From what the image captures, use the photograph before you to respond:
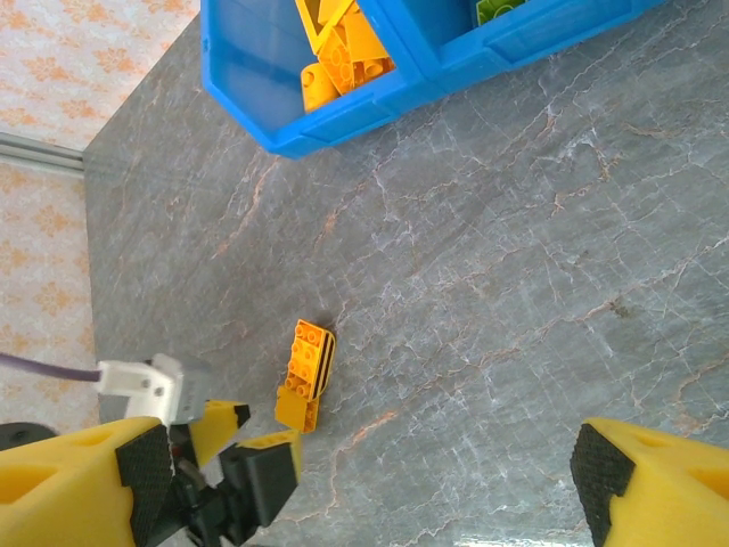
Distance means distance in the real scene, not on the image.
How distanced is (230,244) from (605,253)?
370 millimetres

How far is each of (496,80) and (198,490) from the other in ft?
1.103

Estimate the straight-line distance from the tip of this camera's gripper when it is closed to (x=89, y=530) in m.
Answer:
0.051

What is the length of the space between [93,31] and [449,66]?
21.31 inches

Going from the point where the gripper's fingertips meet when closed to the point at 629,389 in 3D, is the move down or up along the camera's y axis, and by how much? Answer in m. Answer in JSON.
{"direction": "down", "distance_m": 0.031}

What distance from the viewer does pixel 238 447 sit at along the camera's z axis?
1.022 ft

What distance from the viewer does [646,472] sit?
7.0cm

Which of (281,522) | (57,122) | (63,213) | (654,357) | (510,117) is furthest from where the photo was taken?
(63,213)

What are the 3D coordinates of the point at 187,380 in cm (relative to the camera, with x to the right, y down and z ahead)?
(-11.6, 7.0, 28.3)

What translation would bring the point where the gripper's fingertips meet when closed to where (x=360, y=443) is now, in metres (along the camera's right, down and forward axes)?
(-0.007, 0.106, 0.266)

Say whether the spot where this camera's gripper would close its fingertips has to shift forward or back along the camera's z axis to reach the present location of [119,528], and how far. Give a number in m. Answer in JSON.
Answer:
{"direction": "back", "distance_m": 0.017}

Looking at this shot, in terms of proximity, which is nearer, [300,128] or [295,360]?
[300,128]

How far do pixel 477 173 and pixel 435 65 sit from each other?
0.079 meters

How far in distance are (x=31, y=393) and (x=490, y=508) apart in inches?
29.13

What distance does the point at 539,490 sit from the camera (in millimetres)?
271

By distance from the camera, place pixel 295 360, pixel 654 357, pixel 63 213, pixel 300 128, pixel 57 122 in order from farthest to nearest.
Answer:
pixel 63 213 > pixel 57 122 > pixel 295 360 > pixel 300 128 > pixel 654 357

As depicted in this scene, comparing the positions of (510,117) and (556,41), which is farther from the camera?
(510,117)

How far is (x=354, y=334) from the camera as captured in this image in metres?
0.369

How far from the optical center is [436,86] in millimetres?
284

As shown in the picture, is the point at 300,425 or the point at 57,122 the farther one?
the point at 57,122

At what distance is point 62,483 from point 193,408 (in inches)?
9.69

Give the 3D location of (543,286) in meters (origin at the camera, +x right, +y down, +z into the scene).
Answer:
(0.108, 0.010, 0.275)

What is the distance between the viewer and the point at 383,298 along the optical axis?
0.353 metres

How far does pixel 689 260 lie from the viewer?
0.229 m

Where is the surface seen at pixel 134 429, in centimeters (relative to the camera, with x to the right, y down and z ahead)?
(-4.4, 3.0, 8.3)

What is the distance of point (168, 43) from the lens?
607 millimetres

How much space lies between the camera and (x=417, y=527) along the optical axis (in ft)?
1.060
